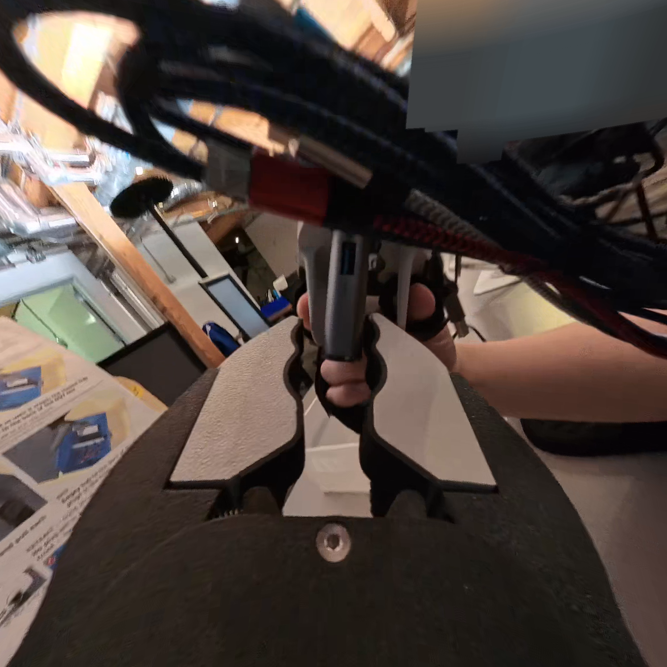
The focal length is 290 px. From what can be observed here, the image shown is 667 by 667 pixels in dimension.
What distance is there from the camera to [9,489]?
1.076 ft

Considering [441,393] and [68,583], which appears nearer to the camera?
[68,583]

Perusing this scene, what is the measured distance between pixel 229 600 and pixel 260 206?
87 mm

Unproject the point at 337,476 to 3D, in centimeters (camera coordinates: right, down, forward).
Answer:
(0.7, 20.7, 41.7)

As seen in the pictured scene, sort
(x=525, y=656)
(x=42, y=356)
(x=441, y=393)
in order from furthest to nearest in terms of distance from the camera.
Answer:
(x=42, y=356) → (x=441, y=393) → (x=525, y=656)

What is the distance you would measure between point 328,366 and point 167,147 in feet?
0.444

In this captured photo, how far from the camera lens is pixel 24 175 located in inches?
102.69

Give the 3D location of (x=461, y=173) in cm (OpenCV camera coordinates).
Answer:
(2.7, -3.3, 6.1)

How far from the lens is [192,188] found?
4.168 m

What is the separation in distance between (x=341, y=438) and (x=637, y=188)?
5.879 ft

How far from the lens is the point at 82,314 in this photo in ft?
12.298

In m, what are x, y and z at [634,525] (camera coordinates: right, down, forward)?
(0.242, 0.154, 0.227)

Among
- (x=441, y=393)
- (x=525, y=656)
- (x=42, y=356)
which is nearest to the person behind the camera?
(x=525, y=656)

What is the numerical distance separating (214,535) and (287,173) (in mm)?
70

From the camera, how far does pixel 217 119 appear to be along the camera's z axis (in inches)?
165.17

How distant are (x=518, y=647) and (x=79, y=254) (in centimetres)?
521.8

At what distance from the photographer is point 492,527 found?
0.178 ft

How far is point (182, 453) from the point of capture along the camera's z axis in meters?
0.068

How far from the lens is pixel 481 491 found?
6.1cm

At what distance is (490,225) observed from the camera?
2.60 inches

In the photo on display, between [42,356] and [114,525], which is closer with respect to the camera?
[114,525]

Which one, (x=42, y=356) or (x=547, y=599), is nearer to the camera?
(x=547, y=599)

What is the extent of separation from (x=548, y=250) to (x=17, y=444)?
0.536 metres
